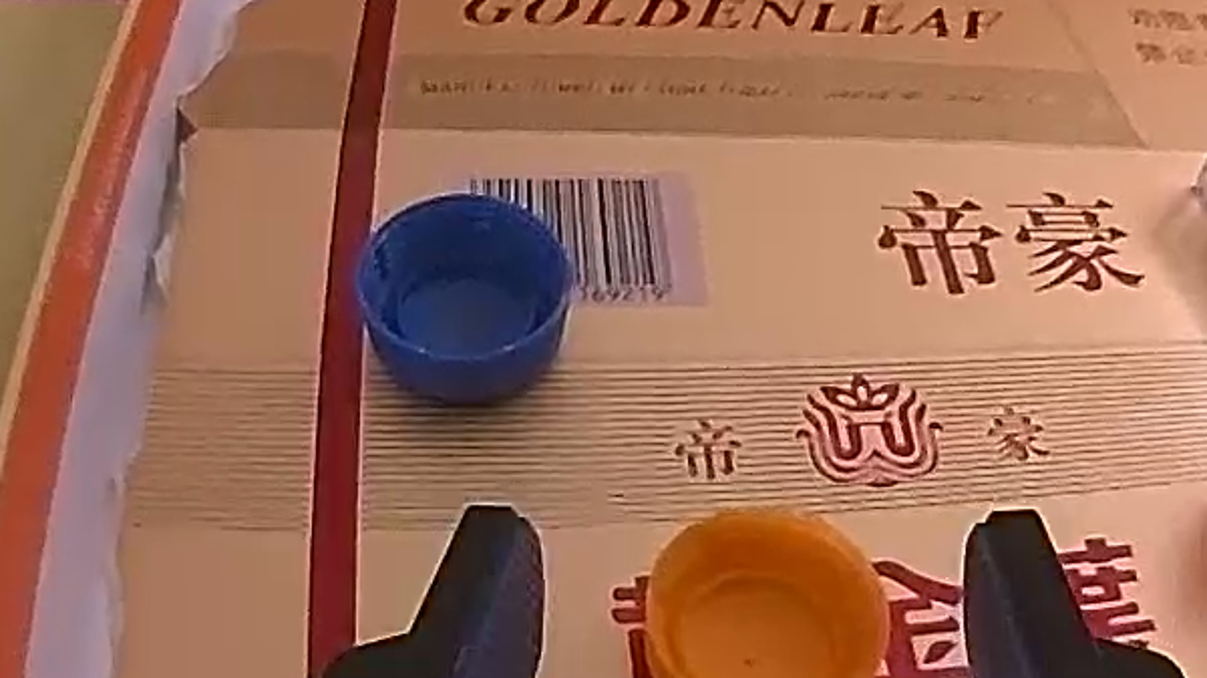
If the orange cap at (767, 606) and the blue cap at (465, 280) exchange spots in this image, where does the blue cap at (465, 280) sit relative to the orange cap at (767, 606), right or left?
Right.
Tracing a straight line with your finger from the orange cap at (767, 606) toward the blue cap at (465, 280), do you move right or left?
Left.
Plotting raw top-origin pixel (x, y) centers on a standard y-up chart, which point sits nearer the chart's bottom, the orange cap at (767, 606) or the blue cap at (465, 280)?
The blue cap.
Reading the photo row by row from the bottom, which of the orange cap at (767, 606) or the blue cap at (465, 280) would you reach first?
The orange cap.
